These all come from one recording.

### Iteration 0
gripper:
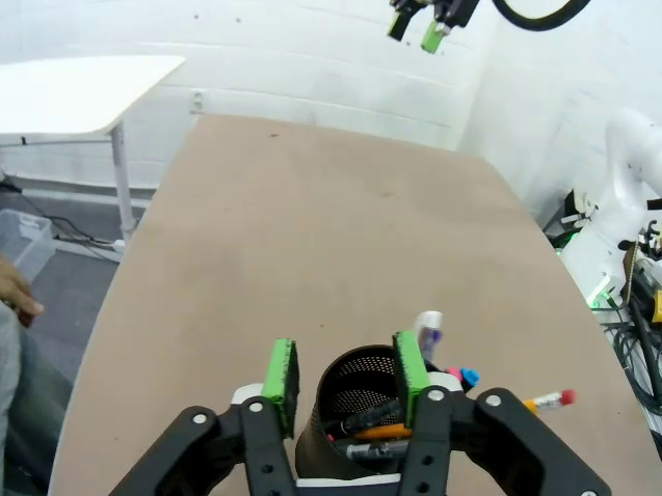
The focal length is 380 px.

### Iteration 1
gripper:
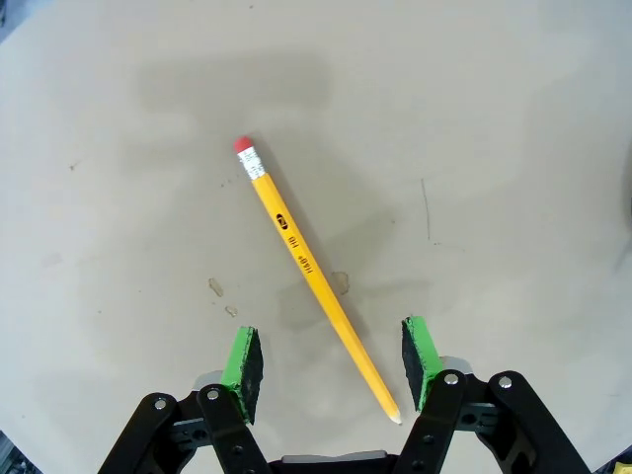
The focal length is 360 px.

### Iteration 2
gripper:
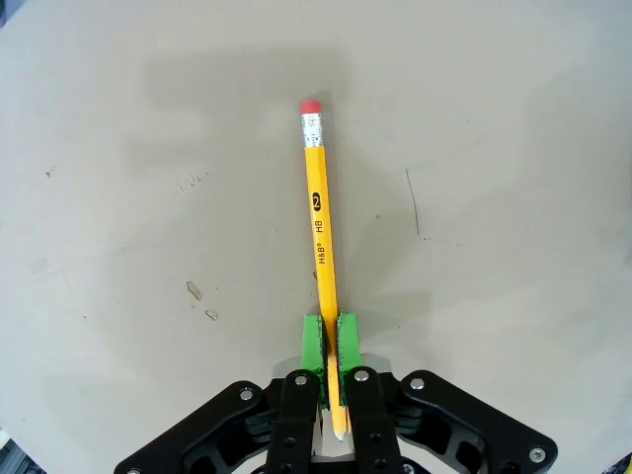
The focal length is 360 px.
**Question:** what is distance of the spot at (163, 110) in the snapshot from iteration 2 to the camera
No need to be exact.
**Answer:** 0.13 m.

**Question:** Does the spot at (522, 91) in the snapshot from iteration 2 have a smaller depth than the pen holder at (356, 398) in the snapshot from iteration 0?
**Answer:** Yes.

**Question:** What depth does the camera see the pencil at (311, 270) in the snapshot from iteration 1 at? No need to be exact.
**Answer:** 0.16 m.

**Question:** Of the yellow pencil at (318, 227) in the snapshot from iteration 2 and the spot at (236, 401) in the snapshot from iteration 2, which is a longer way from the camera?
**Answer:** The yellow pencil at (318, 227) in the snapshot from iteration 2.

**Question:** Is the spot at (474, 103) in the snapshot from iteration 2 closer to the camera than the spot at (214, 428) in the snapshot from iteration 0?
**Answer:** No.

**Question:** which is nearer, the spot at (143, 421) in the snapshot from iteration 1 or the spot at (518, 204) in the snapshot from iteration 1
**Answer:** The spot at (143, 421) in the snapshot from iteration 1.

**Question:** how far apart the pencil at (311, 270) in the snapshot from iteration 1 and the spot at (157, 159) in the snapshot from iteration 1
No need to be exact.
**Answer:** 0.08 m.

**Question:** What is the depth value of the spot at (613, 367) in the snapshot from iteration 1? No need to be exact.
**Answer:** 0.20 m.

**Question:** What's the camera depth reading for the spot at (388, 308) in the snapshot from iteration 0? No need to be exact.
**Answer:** 0.37 m.

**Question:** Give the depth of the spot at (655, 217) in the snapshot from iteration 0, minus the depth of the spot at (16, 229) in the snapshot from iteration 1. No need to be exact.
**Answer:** 0.67 m.

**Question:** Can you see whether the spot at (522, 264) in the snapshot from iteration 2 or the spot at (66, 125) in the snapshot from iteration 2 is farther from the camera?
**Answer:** The spot at (522, 264) in the snapshot from iteration 2.

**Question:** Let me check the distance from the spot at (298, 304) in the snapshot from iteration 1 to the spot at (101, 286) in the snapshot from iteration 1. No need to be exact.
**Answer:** 0.10 m.

